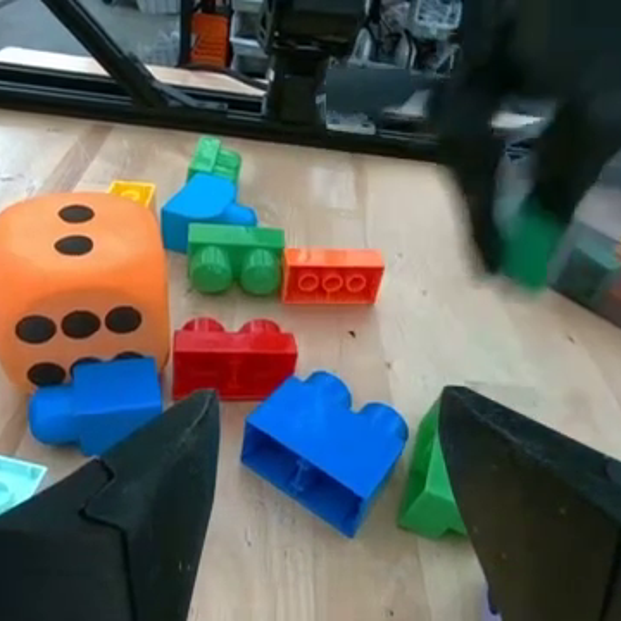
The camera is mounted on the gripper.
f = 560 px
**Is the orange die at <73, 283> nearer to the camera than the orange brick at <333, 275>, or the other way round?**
The orange die is nearer.

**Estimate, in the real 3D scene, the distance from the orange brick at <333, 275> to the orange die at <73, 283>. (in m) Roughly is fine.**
Around 0.17 m, point to point.

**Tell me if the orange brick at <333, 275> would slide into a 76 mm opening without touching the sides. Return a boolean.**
True

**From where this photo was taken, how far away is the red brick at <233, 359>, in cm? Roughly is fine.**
The depth is 29 cm.

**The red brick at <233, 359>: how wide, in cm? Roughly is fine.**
Somewhere near 4 cm.

